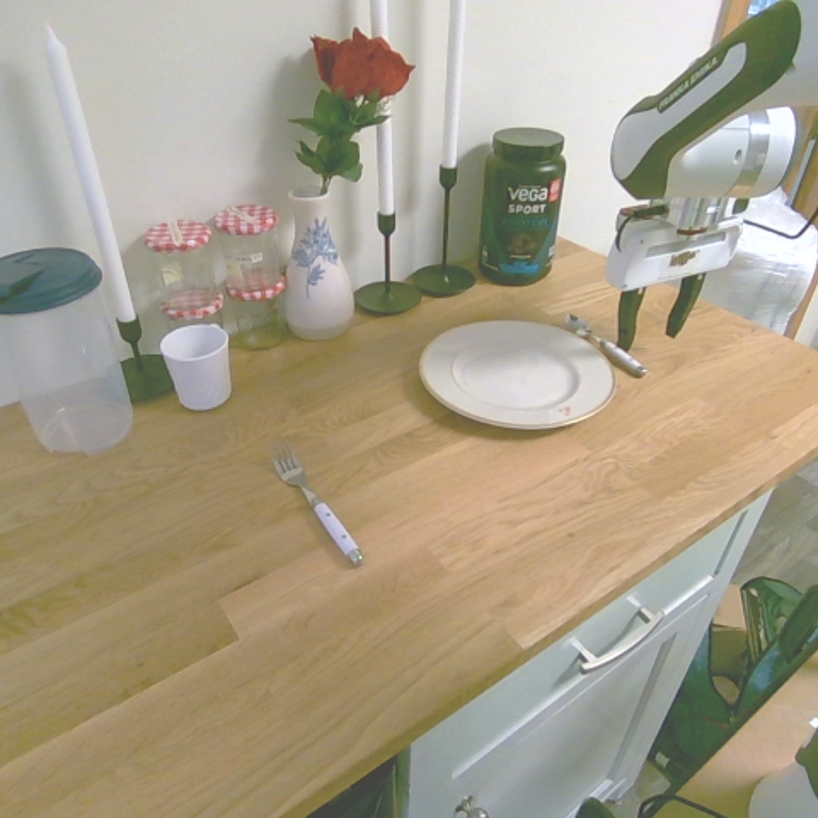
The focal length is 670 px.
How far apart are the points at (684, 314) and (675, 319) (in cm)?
1.4
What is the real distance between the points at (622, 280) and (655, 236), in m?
0.062
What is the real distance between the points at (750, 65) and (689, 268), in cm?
36.8
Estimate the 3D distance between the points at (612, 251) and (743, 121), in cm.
19.5
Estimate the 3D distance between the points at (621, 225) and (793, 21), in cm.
30.4
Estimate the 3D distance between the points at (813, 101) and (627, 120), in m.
0.191
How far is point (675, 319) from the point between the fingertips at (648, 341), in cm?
4.8
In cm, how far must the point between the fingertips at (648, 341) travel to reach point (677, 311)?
5.6
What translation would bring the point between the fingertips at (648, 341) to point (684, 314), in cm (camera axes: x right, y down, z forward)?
4.4, -3.6, -1.3
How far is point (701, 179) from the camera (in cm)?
67.3
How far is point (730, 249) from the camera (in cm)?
87.4
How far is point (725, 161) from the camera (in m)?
0.661
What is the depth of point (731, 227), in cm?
85.0
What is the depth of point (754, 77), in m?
0.518
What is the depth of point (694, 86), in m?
0.581
